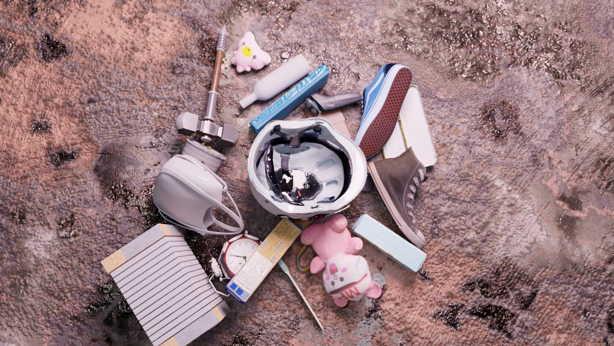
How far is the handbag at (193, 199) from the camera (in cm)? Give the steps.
Endpoints: (161, 167), (241, 232)
Physical size ≈ 23.8 cm
Apparent size = √((241 − 161)² + (232 − 167)²) = 103 px
Focal length ≈ 440 px
Depth = focal length × physical size ÷ apparent size = 440 × 23.8 ÷ 103 = 101.7 cm
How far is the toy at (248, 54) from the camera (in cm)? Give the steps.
Endpoints: (244, 33), (268, 64)
Physical size ≈ 9.9 cm
Apparent size = √((268 − 244)² + (64 − 33)²) = 39 px
Depth = focal length × physical size ÷ apparent size = 440 × 9.9 ÷ 39 = 111.7 cm
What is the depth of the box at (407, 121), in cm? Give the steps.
Endpoints: (417, 87), (418, 159)
Physical size ≈ 18.1 cm
Apparent size = √((418 − 417)² + (159 − 87)²) = 72 px
Depth = focal length × physical size ÷ apparent size = 440 × 18.1 ÷ 72 = 110.6 cm
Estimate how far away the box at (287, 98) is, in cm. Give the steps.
Endpoints: (253, 130), (328, 69)
Physical size ≈ 23.8 cm
Apparent size = √((328 − 253)² + (130 − 69)²) = 97 px
Depth = focal length × physical size ÷ apparent size = 440 × 23.8 ÷ 97 = 108.0 cm
